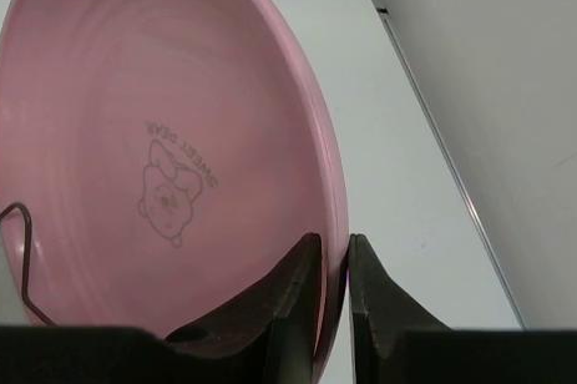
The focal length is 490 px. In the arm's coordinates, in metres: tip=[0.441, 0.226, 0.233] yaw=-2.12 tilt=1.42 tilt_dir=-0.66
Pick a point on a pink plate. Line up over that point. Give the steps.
Pink plate: pixel (162, 137)
Spot straight below the gripper: (130, 352)
Offset right in the image: about -0.044 m, ignoring height (the point only appears right of the landing spot because of the viewpoint)
Offset up in the image: about 0.053 m
Image right, in the arm's axes = (cos(yaw), sin(yaw)) = (cos(-2.12), sin(-2.12)) = (-0.522, -0.853)
Image up, in the arm's axes = (-sin(yaw), cos(yaw)) = (0.853, -0.522)
Move = offset right * image right + offset up * image up = -0.044 * (-0.522, -0.853) + 0.053 * (0.853, -0.522) = (0.068, 0.010) m
Target = tip + move = (0.441, 0.226) + (0.068, 0.010) = (0.509, 0.236) m
Distance to move = sqrt(0.068^2 + 0.010^2) = 0.069 m
Lined up already (within 0.02 m)? 0.069 >= 0.02, so no
